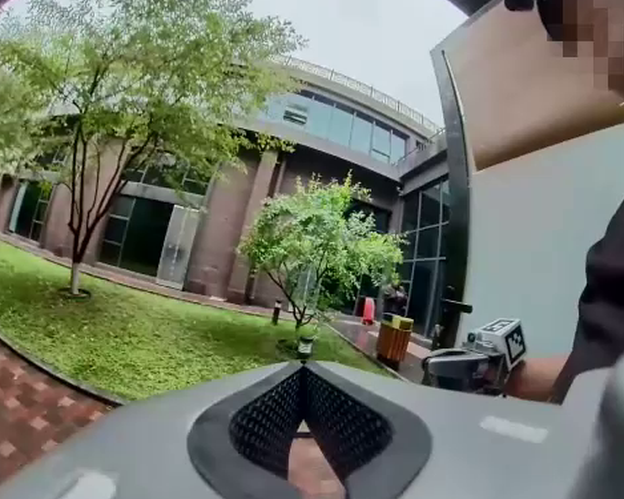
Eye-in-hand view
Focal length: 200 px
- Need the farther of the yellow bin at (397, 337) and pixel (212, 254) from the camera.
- Pixel (212, 254)
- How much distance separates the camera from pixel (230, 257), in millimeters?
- Roughly 6046 millimeters
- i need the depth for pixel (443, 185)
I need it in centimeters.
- Roughly 592.6 centimeters
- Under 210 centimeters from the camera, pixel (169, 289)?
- No
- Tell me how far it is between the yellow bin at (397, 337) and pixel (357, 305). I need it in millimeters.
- Roughly 4337 millimeters
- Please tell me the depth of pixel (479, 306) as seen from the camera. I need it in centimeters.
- Roughly 48.9 centimeters
